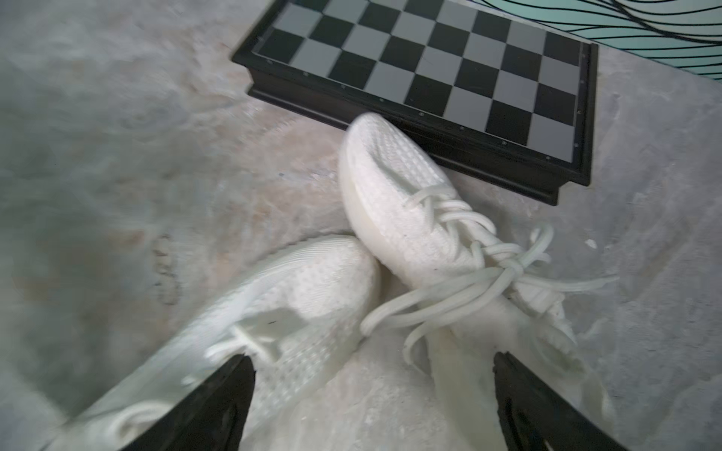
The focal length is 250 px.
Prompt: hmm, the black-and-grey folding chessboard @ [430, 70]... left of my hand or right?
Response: right

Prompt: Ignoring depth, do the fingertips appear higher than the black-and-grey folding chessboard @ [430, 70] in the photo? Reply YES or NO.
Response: NO

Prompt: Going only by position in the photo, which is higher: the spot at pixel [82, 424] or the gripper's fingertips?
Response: the gripper's fingertips

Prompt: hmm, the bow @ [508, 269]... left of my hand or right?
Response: right

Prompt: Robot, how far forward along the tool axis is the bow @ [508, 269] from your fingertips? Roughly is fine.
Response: 0.06 m

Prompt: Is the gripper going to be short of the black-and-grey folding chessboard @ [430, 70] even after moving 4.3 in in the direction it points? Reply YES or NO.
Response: YES

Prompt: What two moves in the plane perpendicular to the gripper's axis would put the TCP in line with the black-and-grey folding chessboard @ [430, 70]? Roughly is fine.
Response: right by 0.06 m, up by 0.10 m

